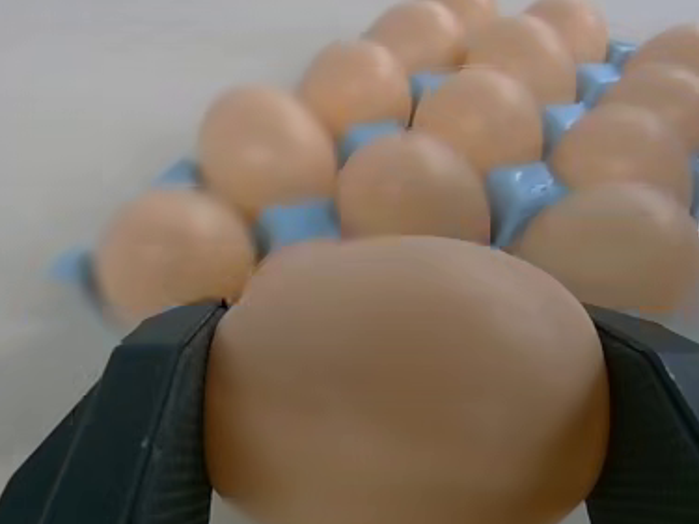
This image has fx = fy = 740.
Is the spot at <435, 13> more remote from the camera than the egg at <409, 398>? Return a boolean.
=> true
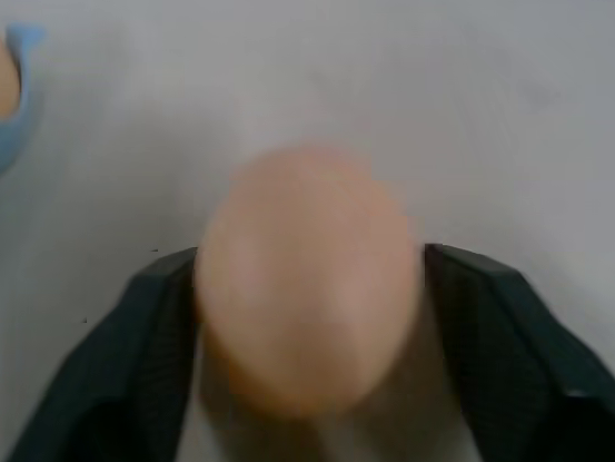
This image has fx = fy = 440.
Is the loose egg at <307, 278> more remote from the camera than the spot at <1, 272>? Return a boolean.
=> false
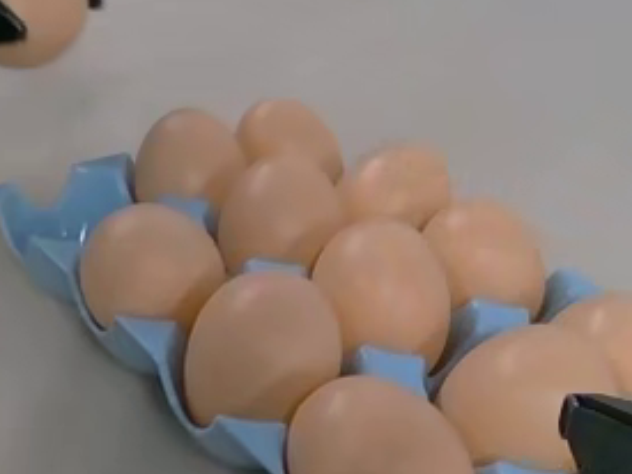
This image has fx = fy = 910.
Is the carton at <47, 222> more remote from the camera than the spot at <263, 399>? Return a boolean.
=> true
